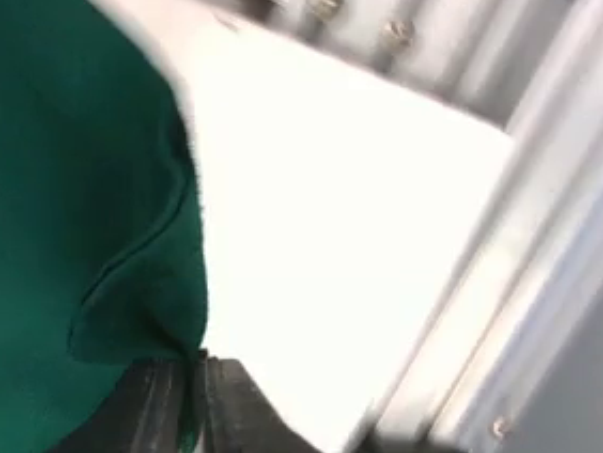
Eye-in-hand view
Query: The surface at (266,289) is how far from the camera?
A) 4.7 inches B) 7.1 inches C) 10.8 inches
Result: C)
Query: what is distance of the surface at (328,293) to the camera
A) 11.3 inches B) 24.7 inches
Result: A)
Query: camera to the surface at (112,197) distance pls
A) 13.9 inches B) 7.0 inches
Result: B)
Query: What's the range from the camera to the surface at (531,409)?
A) 14.5 inches B) 4.7 inches C) 8.3 inches
Result: A)
